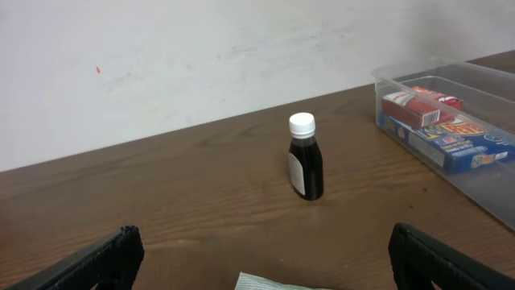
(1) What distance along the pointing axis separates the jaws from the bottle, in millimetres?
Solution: 204 millimetres
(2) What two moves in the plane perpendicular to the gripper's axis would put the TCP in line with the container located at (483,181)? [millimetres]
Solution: 242 millimetres to the right and 86 millimetres down
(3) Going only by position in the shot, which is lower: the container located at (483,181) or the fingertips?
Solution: the fingertips
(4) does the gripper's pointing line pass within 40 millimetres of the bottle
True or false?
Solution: false
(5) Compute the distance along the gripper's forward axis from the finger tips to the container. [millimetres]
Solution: 164 millimetres
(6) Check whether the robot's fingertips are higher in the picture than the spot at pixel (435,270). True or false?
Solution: true
